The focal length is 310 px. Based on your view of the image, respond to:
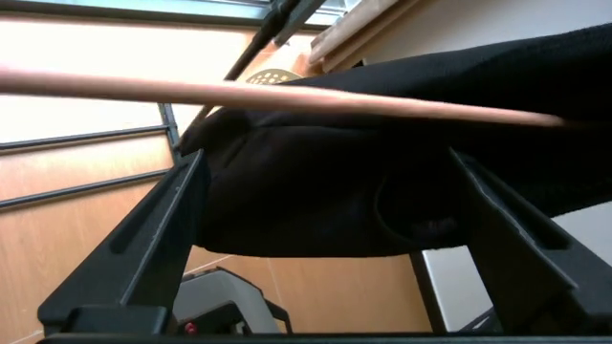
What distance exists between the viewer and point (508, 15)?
3.976 feet

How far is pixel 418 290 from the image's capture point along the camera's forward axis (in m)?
1.66

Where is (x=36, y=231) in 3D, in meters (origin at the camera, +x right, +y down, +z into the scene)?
(-0.774, 0.176, 0.896)

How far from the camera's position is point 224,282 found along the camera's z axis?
3.056 ft

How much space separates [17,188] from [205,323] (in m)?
0.67

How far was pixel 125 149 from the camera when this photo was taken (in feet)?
3.51

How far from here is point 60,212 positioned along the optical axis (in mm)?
934

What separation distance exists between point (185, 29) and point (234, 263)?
38.44 inches

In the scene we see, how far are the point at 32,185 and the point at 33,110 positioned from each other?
0.24 metres

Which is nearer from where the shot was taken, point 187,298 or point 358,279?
point 187,298

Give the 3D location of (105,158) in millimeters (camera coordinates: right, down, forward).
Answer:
(-660, -44, 1033)

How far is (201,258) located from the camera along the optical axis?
112.1cm

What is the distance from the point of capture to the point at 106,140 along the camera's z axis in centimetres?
104.6

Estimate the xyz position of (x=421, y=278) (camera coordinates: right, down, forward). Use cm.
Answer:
(61.9, 56.6, 163.3)

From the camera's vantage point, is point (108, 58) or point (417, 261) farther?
point (417, 261)

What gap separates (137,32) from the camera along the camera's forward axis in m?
1.19

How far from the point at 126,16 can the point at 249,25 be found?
0.51 m

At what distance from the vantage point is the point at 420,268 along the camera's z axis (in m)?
1.63

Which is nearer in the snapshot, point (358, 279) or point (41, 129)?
point (41, 129)

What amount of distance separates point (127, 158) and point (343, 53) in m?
1.06

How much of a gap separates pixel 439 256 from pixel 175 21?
1.60 meters
